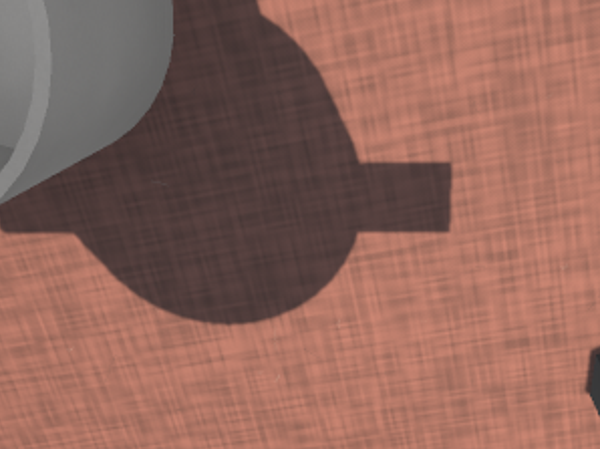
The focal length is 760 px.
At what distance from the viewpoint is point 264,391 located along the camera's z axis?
0.250 m

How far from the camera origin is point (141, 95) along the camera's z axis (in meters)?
0.209

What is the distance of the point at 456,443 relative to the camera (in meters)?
0.247

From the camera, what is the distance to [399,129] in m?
0.220

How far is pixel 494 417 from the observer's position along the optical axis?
242mm

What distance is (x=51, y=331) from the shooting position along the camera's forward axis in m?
0.253

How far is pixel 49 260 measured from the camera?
246mm

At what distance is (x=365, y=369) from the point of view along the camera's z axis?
0.243 meters

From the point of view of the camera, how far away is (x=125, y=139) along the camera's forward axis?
0.231 m
